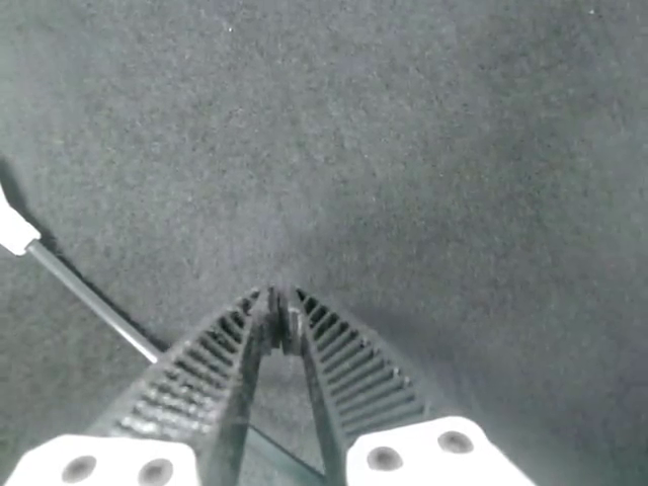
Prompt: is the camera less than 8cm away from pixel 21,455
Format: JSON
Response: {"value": false}

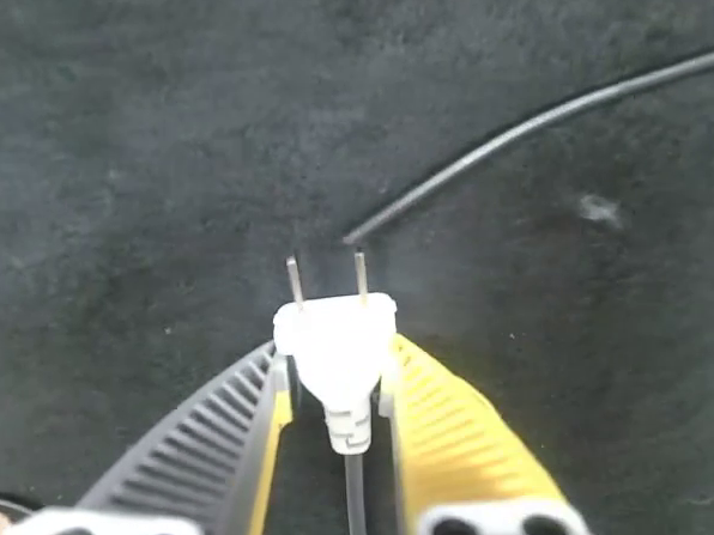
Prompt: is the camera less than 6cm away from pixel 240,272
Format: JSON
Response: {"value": false}

